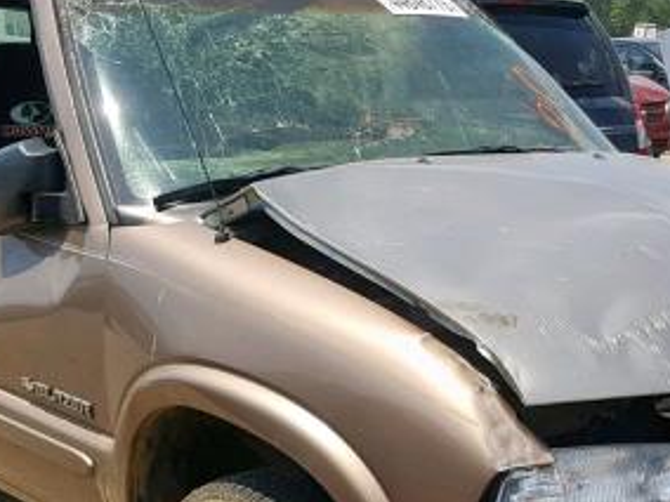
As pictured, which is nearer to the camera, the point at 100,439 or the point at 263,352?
the point at 263,352

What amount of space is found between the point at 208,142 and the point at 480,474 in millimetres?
1435

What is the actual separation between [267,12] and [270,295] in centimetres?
127

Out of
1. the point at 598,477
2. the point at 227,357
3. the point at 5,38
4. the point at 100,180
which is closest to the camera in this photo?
the point at 598,477

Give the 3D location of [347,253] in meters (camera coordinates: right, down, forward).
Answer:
(0.03, 0.01, 2.94)

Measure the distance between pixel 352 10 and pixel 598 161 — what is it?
87cm

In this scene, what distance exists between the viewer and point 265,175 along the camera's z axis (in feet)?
11.5

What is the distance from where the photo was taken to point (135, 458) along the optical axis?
3.32 meters

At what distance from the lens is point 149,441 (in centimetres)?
331

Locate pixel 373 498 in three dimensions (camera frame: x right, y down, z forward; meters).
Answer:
(0.07, 0.46, 2.59)

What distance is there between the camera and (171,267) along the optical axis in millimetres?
3220

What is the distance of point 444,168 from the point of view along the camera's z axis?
11.6 feet

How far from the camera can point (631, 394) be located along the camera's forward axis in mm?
2502

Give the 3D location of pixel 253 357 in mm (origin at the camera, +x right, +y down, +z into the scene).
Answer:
(-168, 220, 2912)

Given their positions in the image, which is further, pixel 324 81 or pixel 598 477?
pixel 324 81

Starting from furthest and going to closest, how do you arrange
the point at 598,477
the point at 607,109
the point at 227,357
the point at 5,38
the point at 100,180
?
the point at 607,109 → the point at 5,38 → the point at 100,180 → the point at 227,357 → the point at 598,477

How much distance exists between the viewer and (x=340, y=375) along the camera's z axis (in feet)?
8.88

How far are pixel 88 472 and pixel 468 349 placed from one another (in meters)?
1.25

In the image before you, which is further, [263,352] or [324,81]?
[324,81]

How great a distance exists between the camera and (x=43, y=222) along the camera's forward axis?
3.56m

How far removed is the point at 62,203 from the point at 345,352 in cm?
112

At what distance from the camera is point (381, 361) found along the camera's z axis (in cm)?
265

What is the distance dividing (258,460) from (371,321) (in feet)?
2.56
